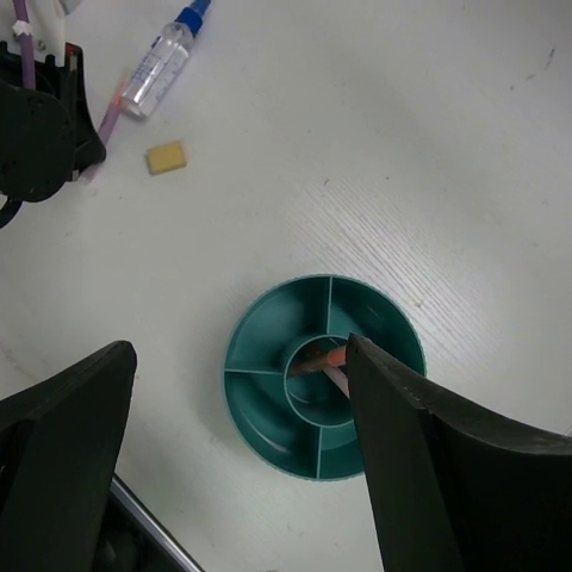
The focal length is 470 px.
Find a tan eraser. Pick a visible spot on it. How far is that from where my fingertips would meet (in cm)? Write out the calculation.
Where the fingertips would meet: at (239, 350), depth ≈ 14.9 cm
Tan eraser: at (165, 157), depth ≈ 43.6 cm
Ahead = object depth - fingertip depth = 43.6 - 14.9 = 28.7 cm
Right of the fingertips ≈ -7.9 cm
Down from the fingertips ≈ -14.1 cm
Total distance = sqrt(ahead^2 + right^2 + down^2) = sqrt(28.7^2 + (-7.9)^2 + (-14.1)^2) = 32.9 cm
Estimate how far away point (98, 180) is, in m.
0.45
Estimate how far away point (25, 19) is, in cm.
29.1
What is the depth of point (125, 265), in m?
0.44
